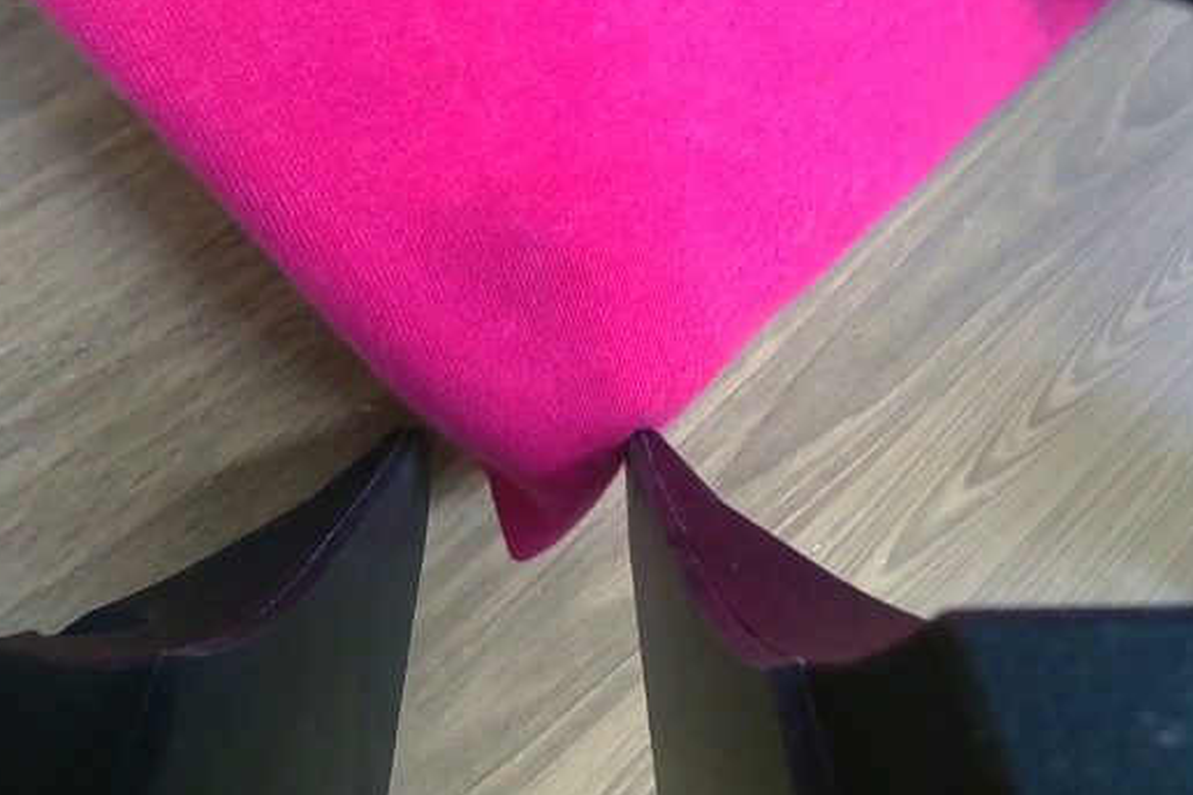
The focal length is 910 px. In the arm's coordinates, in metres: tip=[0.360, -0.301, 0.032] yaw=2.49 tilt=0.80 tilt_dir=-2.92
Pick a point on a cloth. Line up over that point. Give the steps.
Cloth: at (552, 61)
Spot straight below the gripper: (523, 447)
Offset right in the picture ≈ -0.004 m
Offset up in the picture ≈ 0.061 m
Picture right, in the arm's axes = (cos(yaw), sin(yaw)) = (cos(2.49), sin(2.49)) = (-0.795, 0.606)
Picture up, in the arm's axes = (-sin(yaw), cos(yaw)) = (-0.606, -0.795)
Move = offset right · picture right + offset up · picture up = -0.004 · (-0.795, 0.606) + 0.061 · (-0.606, -0.795) = (-0.034, -0.051) m
Target = tip + move = (0.360, -0.301) + (-0.034, -0.051) = (0.326, -0.352) m
Distance to move = √((-0.034)² + (-0.051)²) = 0.061 m
Lined up to begin with (within 0.02 m)? 0.061 ≥ 0.02, so no
